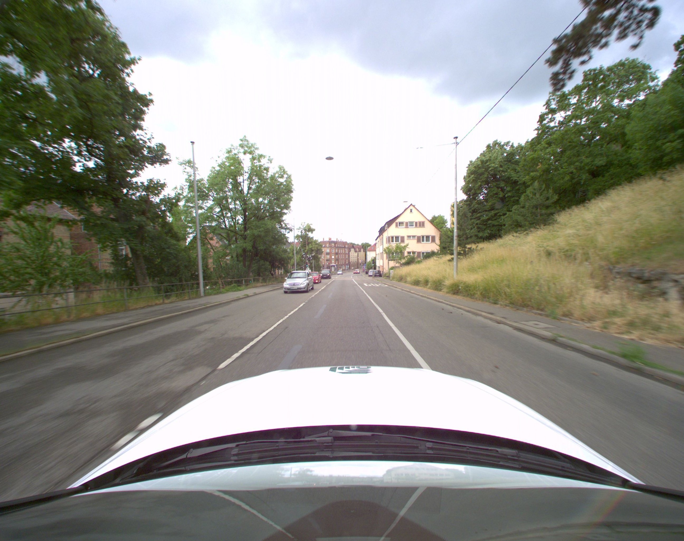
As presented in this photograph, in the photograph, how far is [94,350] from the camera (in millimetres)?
5389

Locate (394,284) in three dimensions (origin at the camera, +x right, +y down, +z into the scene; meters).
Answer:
(4.62, 1.50, 24.61)

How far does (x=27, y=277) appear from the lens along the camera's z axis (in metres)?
14.4

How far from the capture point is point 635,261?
316 inches

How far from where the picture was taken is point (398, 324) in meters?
7.18

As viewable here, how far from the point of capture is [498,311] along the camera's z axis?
8579 millimetres

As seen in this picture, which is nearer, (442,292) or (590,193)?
(442,292)

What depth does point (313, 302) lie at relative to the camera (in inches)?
486

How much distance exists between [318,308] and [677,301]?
10.1 meters

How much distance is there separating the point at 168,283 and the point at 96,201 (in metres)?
4.96

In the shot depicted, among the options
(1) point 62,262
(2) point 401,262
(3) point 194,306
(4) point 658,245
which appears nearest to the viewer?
(4) point 658,245

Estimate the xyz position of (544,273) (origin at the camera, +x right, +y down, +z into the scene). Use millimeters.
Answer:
(6422, 134, 8339)

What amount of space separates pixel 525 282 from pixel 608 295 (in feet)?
7.61

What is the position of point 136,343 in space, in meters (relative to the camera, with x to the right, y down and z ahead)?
(-4.92, 1.70, 5.98)

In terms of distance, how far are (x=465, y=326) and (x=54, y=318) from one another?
39.9 feet

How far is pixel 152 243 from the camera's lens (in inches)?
531

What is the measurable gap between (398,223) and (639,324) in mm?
43783

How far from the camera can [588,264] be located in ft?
32.3

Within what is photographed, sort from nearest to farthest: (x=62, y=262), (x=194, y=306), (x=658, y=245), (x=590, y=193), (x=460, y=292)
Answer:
(x=658, y=245), (x=194, y=306), (x=460, y=292), (x=62, y=262), (x=590, y=193)

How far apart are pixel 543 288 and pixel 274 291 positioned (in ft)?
57.0

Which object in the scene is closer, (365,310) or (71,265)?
(365,310)

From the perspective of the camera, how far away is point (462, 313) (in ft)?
29.9

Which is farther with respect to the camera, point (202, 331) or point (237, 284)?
point (237, 284)
